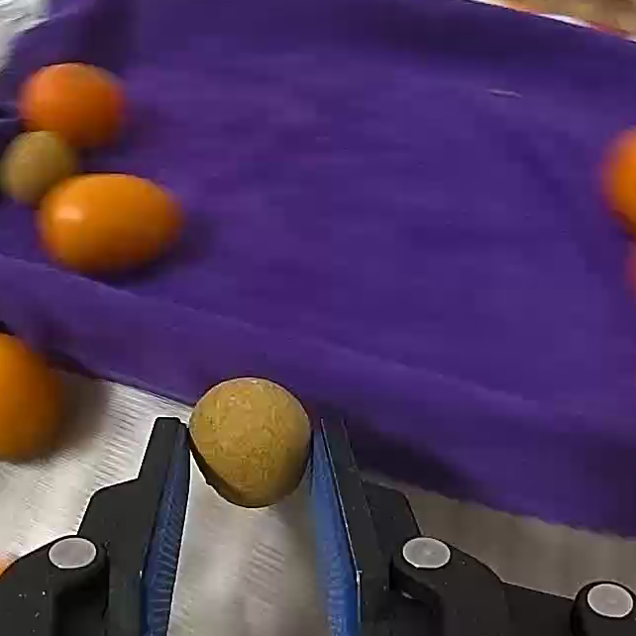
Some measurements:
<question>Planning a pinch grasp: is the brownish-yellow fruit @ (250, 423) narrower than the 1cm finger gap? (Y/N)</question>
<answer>N</answer>
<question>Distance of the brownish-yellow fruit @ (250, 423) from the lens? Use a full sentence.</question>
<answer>The z-distance from the camera to the brownish-yellow fruit @ (250, 423) is 111mm.</answer>
